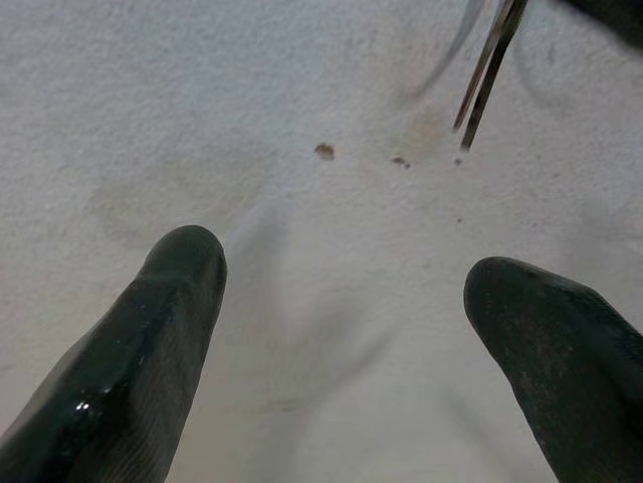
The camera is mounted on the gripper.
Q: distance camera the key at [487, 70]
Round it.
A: Approximately 6 inches.
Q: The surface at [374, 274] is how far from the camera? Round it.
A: Approximately 9 inches.
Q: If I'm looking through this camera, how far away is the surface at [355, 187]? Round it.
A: Approximately 7 inches.
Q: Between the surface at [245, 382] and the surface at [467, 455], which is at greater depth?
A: The surface at [467, 455].
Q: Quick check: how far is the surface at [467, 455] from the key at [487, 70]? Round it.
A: Approximately 13 inches.
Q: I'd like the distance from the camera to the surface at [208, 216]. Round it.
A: Approximately 7 inches.
